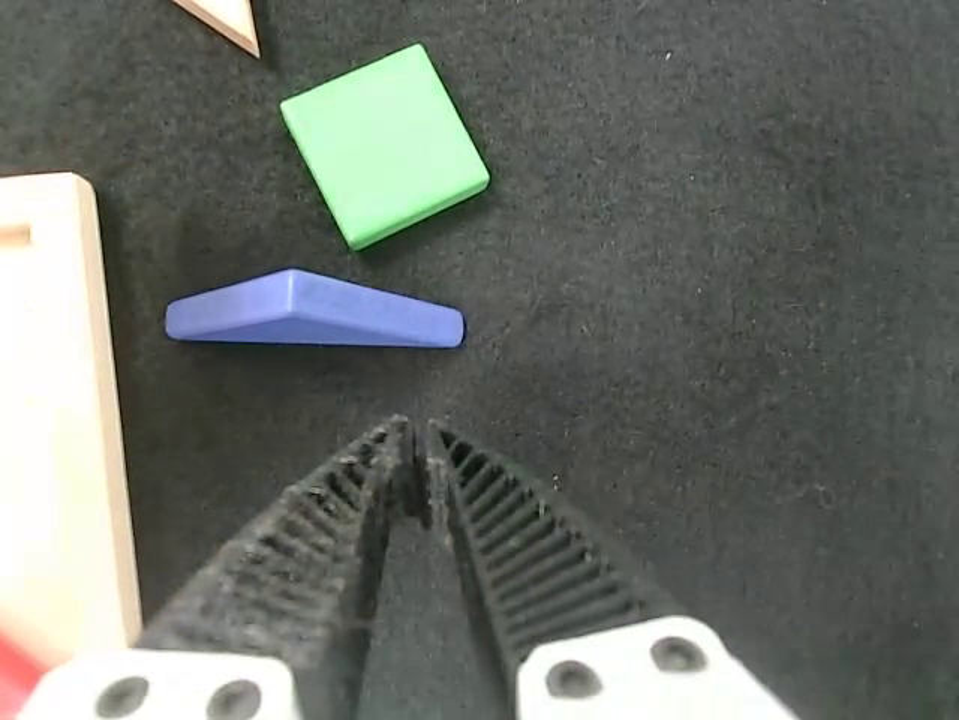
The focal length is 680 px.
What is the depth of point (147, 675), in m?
0.072
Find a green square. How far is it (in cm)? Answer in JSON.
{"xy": [384, 143], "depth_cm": 15.6}
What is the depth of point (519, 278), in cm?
16.7
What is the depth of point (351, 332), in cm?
14.3
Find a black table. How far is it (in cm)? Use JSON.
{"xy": [719, 299], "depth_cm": 17.0}
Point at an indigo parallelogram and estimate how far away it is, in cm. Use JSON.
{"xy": [313, 309], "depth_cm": 13.0}
